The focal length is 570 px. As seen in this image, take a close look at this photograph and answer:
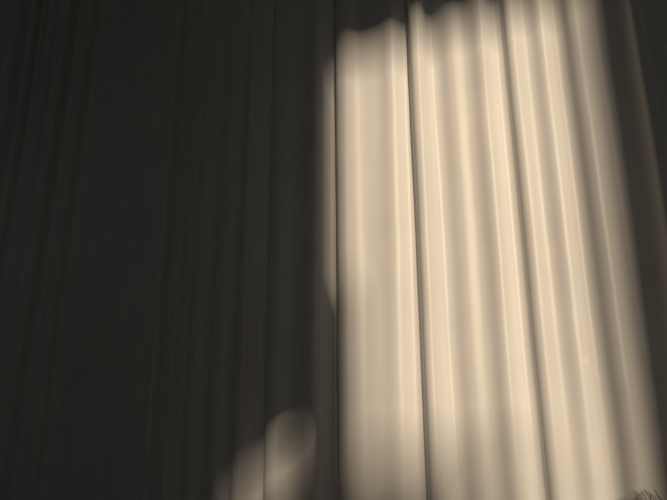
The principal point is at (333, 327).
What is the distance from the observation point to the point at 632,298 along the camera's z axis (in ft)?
10.6

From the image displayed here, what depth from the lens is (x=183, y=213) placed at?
4.60 metres

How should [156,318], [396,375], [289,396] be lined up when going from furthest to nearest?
[156,318] → [289,396] → [396,375]

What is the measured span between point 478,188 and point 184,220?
231cm

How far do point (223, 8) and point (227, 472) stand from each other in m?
3.95

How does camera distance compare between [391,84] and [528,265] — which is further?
[391,84]

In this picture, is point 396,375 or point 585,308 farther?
point 396,375

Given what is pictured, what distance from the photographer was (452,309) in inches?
143

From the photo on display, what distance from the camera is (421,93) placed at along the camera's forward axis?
155 inches

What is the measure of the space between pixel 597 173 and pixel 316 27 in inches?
97.6

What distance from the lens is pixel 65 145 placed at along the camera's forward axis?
17.9 ft

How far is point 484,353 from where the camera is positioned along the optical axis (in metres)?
3.47

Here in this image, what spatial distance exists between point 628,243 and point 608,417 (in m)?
1.01

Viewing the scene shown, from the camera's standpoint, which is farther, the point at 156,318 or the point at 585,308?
the point at 156,318

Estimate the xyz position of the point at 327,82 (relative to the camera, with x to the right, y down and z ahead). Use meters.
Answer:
(-0.04, -1.89, 4.41)

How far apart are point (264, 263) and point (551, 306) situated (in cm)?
207

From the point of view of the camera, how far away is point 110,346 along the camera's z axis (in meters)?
4.65

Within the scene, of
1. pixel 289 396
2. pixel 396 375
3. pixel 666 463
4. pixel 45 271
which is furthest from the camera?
pixel 45 271

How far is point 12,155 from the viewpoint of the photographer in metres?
5.62

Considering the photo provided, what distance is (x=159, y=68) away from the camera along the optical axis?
16.8 feet

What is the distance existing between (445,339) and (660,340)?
1.18 m

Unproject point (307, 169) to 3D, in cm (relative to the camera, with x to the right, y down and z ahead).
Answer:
(-20, -117, 425)

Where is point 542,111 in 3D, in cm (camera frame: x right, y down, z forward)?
(133, -137, 364)
